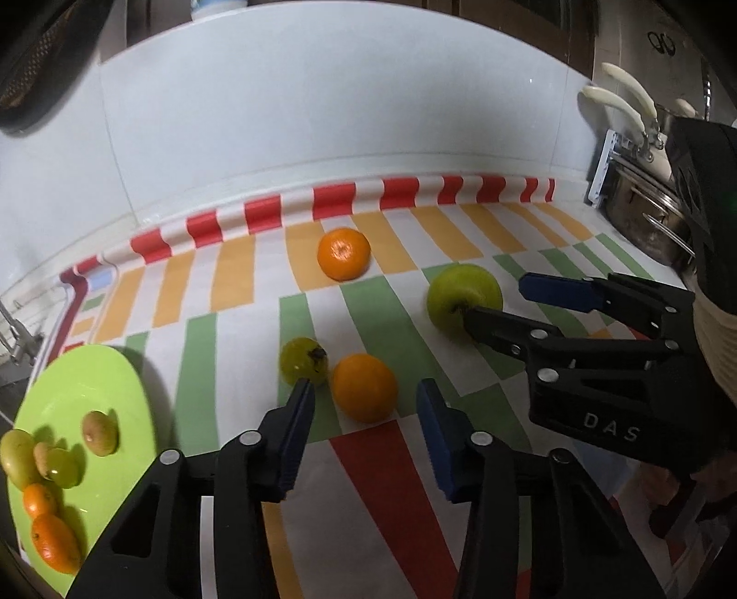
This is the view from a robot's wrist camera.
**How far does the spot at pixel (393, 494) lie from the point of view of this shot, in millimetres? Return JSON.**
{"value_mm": 117}

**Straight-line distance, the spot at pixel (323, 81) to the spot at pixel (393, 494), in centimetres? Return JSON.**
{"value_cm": 32.8}

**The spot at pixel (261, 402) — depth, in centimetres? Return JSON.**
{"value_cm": 15.1}

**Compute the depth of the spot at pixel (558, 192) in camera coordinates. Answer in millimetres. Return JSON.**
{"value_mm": 359}

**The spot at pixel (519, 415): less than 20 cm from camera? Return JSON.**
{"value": true}

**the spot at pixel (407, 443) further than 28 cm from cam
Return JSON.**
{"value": false}

